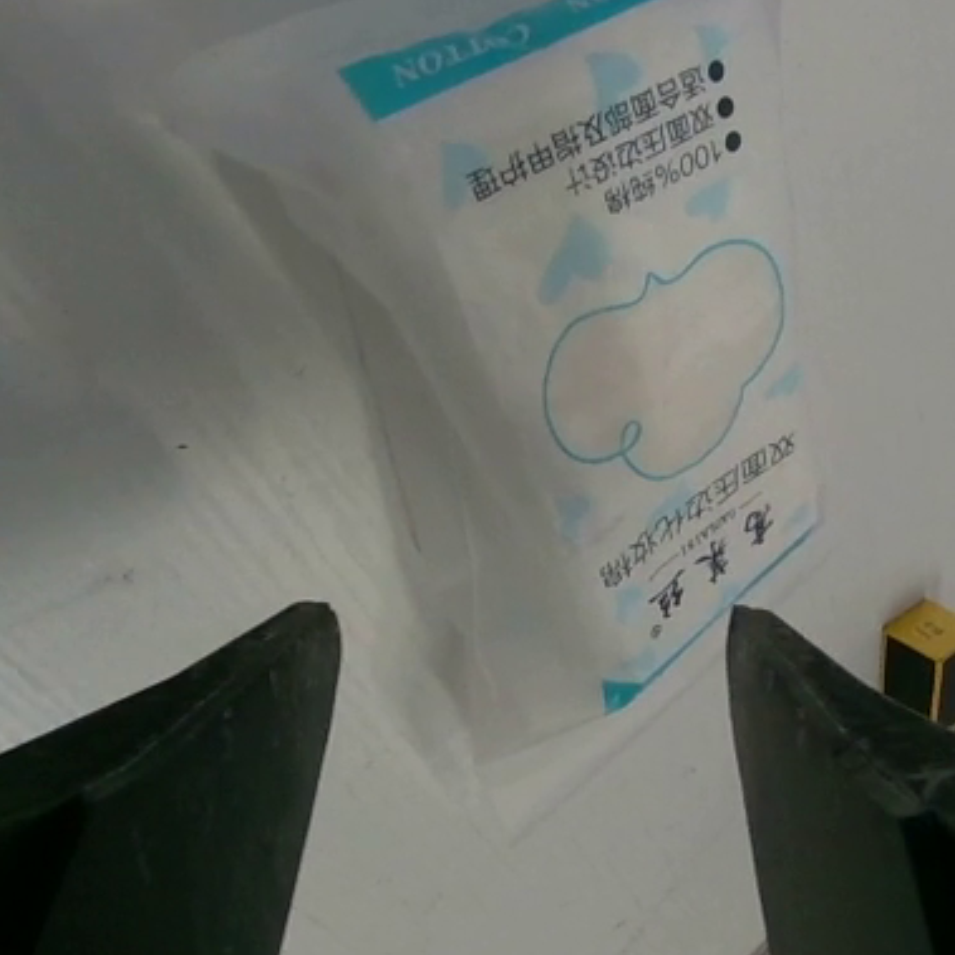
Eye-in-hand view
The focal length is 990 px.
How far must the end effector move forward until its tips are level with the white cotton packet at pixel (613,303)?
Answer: 1.6 inches
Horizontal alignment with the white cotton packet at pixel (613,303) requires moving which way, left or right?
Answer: right
